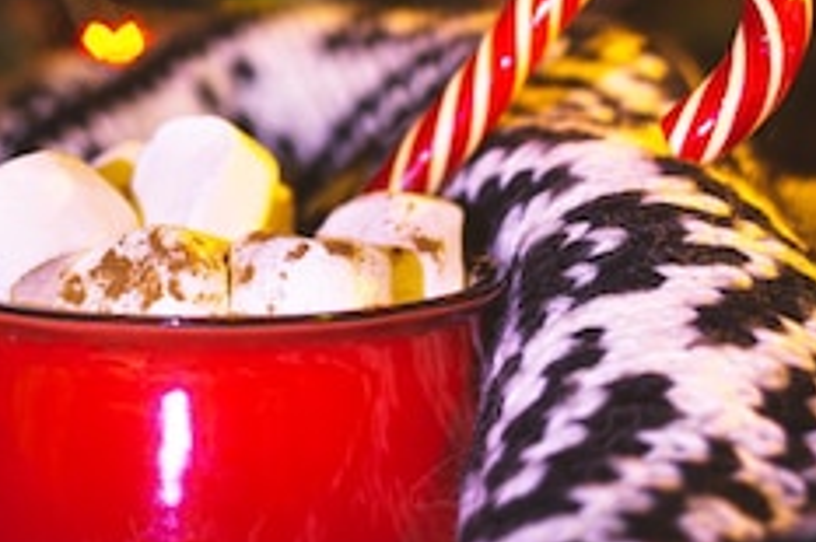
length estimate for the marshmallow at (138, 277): 3cm
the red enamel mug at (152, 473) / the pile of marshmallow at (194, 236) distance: 4cm
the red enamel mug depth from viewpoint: 45cm
